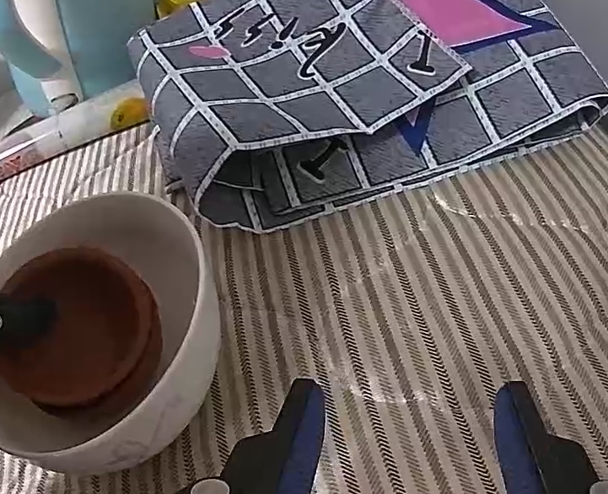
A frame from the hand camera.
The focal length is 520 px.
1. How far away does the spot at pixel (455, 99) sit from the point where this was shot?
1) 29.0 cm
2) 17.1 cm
1
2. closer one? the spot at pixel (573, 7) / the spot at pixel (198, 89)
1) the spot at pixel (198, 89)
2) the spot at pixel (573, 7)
1
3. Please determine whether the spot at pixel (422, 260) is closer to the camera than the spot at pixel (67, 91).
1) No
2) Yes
2
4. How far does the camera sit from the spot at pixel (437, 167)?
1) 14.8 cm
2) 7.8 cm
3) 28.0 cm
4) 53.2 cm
3
